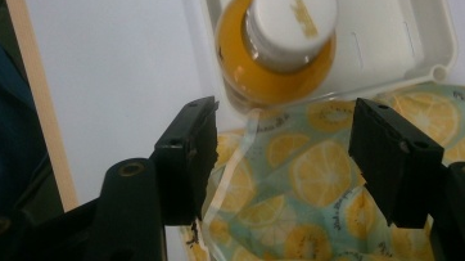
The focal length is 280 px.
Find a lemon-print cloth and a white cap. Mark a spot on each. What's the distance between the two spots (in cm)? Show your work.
Lemon-print cloth: at (293, 211), depth ≈ 25.2 cm
White cap: at (293, 9), depth ≈ 9.2 cm
Difference across the image ≈ 12.9 cm
Depth difference = 25.2 − 9.2 = 16.0 cm
Total distance = √(difference across the image² + depth difference²) = √(12.9² + 16.0²) = 20.6 cm
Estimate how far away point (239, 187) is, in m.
0.19
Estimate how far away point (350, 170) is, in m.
0.19
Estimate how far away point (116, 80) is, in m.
0.25
